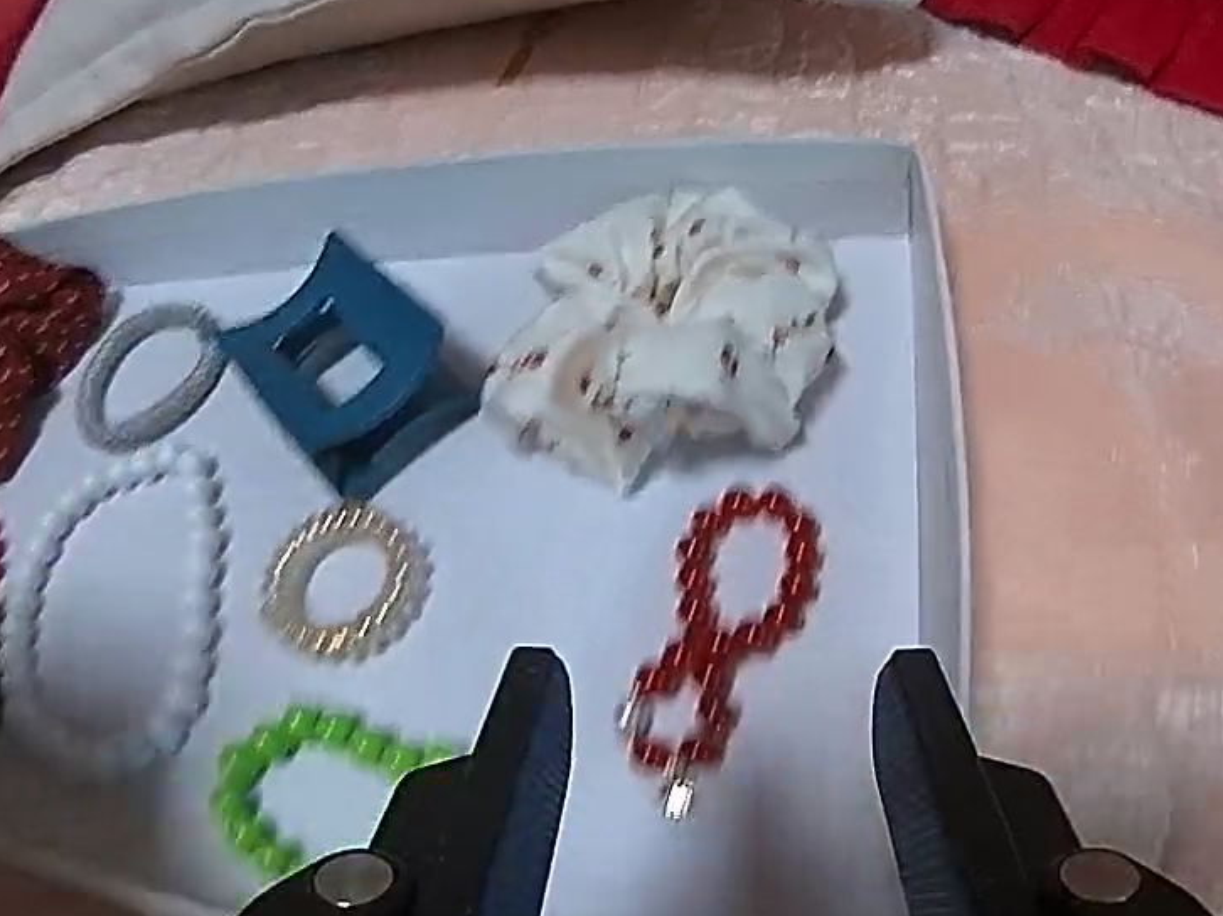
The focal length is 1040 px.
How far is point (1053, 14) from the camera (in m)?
0.34
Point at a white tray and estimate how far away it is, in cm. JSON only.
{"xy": [774, 883], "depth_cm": 18.5}
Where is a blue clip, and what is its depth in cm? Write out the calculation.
Position in the image: (371, 433)
Opposite edges: (284, 430), (423, 305)
Size in pixels = sqrt((423 - 284)**2 + (430 - 305)**2) = 187 px
Actual size ~ 4.7 cm
Distance = focal length * actual size / size in pixels = 1040 * 4.7 / 187 = 26.1 cm
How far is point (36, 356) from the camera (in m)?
0.30
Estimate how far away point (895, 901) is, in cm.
17.9
